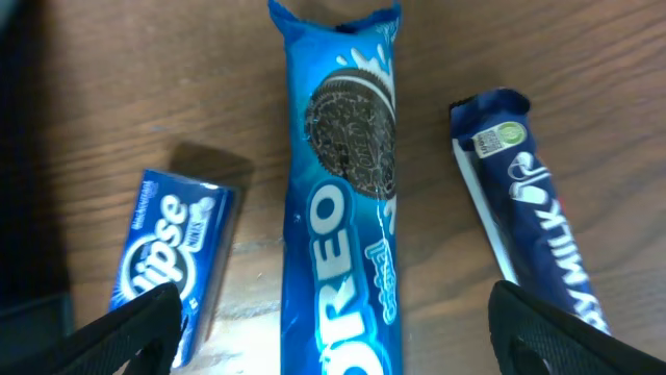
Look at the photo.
The side offset from the fingertips to the blue Eclipse gum box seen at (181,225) works out to 2.4 in left.
The axial distance from the jaws to the blue Eclipse gum box is 1.9 in.
